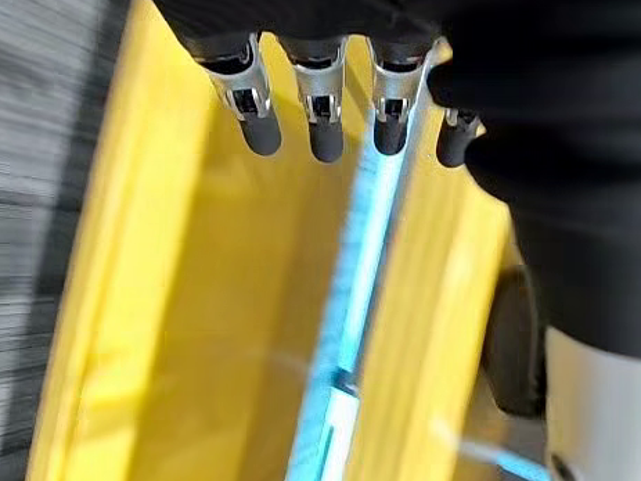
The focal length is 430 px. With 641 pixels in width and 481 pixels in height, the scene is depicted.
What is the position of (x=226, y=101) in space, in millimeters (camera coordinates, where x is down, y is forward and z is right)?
(-45, 144, -30)

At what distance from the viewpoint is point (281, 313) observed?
0.605m

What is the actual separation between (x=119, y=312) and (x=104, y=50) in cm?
39.9

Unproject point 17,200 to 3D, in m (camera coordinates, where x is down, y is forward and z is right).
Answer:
(-0.047, 0.541, -0.355)

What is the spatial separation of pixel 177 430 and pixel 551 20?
1.688 feet

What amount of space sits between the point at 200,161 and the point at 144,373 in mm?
214

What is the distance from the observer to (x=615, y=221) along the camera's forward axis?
50 millimetres

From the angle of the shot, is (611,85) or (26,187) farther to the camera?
(26,187)

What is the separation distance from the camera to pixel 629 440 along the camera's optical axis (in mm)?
62

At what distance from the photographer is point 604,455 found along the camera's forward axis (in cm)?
6.5

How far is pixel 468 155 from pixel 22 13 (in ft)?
2.102

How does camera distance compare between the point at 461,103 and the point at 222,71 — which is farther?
the point at 222,71

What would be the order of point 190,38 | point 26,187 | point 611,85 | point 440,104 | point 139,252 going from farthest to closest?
1. point 26,187
2. point 139,252
3. point 190,38
4. point 440,104
5. point 611,85

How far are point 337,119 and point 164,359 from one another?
0.358 meters

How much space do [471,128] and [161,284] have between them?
1.169 ft

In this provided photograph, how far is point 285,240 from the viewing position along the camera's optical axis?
58.6cm

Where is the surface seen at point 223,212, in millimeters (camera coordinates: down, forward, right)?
(-30, 485, -105)

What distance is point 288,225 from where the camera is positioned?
1.931 feet

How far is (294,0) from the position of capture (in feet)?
0.268

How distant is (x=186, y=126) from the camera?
43.7cm

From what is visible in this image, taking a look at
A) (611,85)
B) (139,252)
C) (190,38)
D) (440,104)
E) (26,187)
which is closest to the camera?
(611,85)

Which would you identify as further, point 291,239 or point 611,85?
point 291,239

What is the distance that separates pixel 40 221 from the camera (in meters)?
0.564
